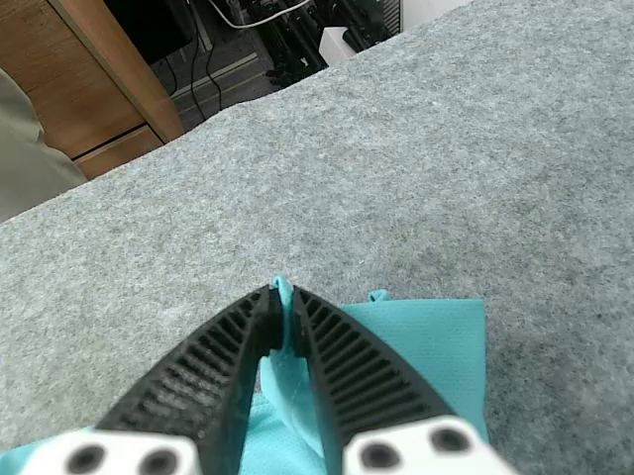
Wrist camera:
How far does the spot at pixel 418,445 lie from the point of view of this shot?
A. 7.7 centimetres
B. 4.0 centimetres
A.
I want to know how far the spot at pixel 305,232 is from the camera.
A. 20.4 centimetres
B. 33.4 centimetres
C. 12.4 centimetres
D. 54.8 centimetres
A.
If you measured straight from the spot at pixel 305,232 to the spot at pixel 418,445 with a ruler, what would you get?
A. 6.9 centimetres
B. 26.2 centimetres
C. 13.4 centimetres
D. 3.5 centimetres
C.
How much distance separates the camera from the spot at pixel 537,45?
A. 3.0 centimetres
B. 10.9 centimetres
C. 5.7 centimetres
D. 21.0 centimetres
D.
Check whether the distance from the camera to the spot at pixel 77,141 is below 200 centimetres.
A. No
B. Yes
B.
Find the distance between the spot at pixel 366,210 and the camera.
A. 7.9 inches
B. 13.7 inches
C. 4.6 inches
A.
